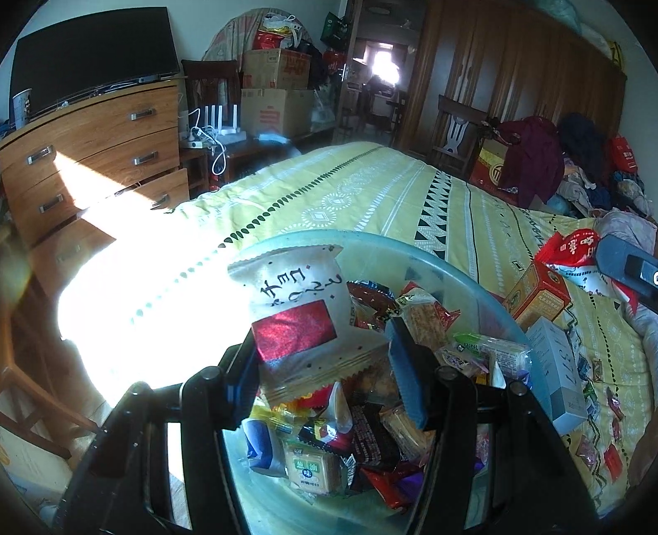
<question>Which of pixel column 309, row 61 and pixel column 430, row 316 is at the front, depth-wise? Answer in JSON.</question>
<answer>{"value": "pixel column 430, row 316"}</answer>
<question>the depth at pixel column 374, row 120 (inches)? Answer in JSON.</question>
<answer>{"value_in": 86}</answer>
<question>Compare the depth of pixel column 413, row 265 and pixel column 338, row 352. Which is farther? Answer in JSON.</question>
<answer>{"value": "pixel column 413, row 265"}</answer>
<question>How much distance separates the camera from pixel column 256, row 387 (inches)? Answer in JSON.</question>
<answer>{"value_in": 3}</answer>
